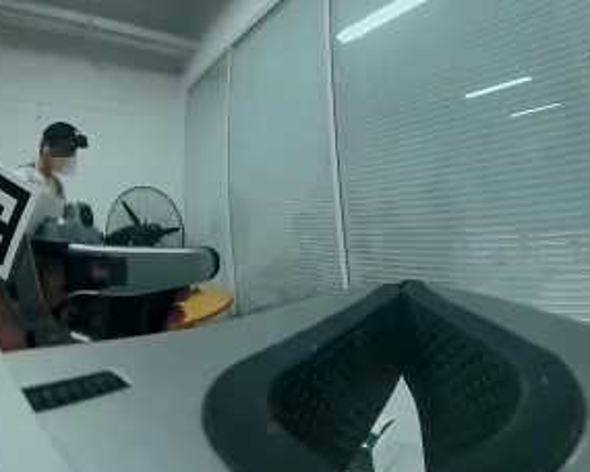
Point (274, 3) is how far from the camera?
Approximately 1.422 metres

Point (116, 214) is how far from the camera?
Approximately 2.510 metres

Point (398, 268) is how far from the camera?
Approximately 1.020 metres

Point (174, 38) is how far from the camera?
Approximately 2.338 metres

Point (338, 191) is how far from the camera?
Approximately 1.188 metres

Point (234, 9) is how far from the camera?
Approximately 1.835 metres

